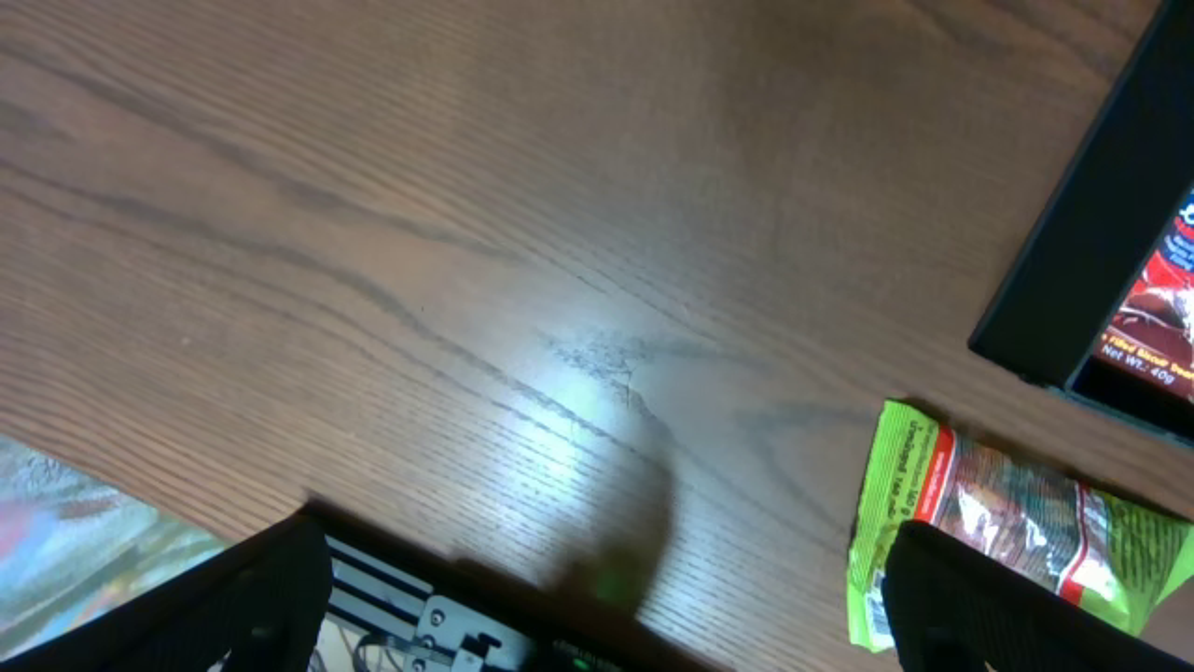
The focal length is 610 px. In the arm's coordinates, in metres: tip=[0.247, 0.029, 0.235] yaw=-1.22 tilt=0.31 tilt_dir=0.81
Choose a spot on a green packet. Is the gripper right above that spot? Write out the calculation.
Green packet: at (1101, 549)
Going straight down, the gripper lands at: (661, 318)
Gap right in the picture ≈ 0.217 m
Gap up in the picture ≈ -0.101 m
Picture right, in the arm's axes = (cos(yaw), sin(yaw)) = (cos(-1.22), sin(-1.22)) = (0.344, -0.939)
Picture up, in the arm's axes = (-sin(yaw), cos(yaw)) = (0.939, 0.344)
Move = gap right × picture right + gap up × picture up = 0.217 × (0.344, -0.939) + (-0.101) × (0.939, 0.344) = (-0.020, -0.239) m
Goal = tip + move = (0.247, 0.029) + (-0.020, -0.239) = (0.227, -0.210) m
Distance to move = √((-0.020)² + (-0.239)²) = 0.240 m
Lined up (within 0.02 m)? 0.240 ≥ 0.02, so no
